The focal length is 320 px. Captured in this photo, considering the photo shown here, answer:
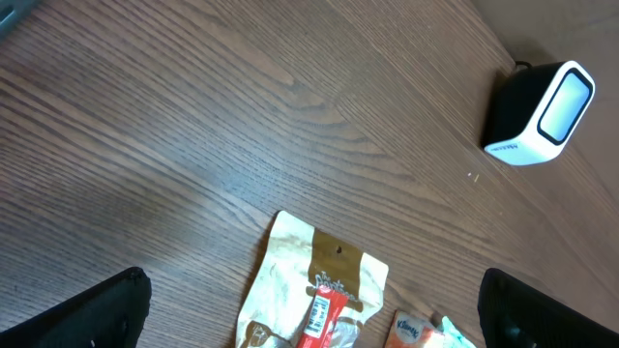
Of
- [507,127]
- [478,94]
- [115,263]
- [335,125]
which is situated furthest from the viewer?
[478,94]

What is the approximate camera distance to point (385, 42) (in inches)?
13.69

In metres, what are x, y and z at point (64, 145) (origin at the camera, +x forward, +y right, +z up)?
(0.212, -0.168, 0.020)

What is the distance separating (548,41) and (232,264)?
49.0 centimetres

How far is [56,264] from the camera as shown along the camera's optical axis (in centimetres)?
21.1

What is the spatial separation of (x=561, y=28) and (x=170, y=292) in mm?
537

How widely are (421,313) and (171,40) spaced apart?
39.4 centimetres

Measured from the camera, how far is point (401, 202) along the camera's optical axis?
36.3 cm

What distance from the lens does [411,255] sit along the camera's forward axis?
37.3cm

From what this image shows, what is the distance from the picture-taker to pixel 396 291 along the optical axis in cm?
36.2

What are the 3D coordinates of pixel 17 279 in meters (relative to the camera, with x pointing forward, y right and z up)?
(0.202, -0.190, -0.068)

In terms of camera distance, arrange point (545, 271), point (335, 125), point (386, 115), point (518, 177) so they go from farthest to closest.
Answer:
point (545, 271) > point (518, 177) > point (386, 115) > point (335, 125)

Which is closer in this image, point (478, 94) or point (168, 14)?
point (168, 14)

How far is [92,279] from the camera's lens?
0.725ft

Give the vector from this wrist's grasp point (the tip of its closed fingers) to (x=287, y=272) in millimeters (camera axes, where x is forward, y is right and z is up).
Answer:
(173, -18, -50)

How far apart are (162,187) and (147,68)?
3.57 inches

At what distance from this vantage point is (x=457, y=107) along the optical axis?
40.8cm

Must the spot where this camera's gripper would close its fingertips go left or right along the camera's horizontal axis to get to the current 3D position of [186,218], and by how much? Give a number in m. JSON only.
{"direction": "left", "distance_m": 0.098}

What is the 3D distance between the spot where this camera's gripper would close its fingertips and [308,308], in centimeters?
19.3

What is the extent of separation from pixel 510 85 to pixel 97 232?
49.2 cm

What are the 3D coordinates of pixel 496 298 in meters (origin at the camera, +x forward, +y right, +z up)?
(0.079, 0.047, -0.031)

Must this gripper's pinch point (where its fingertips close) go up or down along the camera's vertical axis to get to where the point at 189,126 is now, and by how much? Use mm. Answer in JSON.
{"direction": "up", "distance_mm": 72}

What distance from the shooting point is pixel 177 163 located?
247mm

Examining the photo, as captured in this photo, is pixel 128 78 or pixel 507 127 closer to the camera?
pixel 128 78

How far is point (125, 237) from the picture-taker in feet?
0.756

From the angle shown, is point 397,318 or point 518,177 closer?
point 397,318
